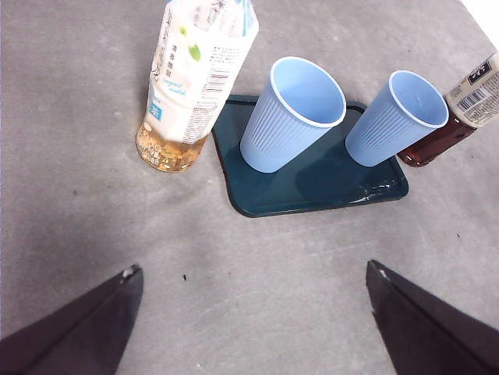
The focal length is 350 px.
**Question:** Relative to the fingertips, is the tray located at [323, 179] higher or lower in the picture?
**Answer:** Higher.

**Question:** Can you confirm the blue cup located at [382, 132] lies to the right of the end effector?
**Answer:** Yes.

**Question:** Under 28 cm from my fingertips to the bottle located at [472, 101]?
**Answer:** No.

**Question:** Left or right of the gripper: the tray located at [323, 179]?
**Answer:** Right.

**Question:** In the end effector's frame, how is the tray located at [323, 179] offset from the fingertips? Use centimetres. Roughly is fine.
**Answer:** Right by 8 cm, down by 7 cm, forward by 31 cm.

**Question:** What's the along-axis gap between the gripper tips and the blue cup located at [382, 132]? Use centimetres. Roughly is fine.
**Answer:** 31 cm.

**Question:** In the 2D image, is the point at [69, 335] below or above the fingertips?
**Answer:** Below.

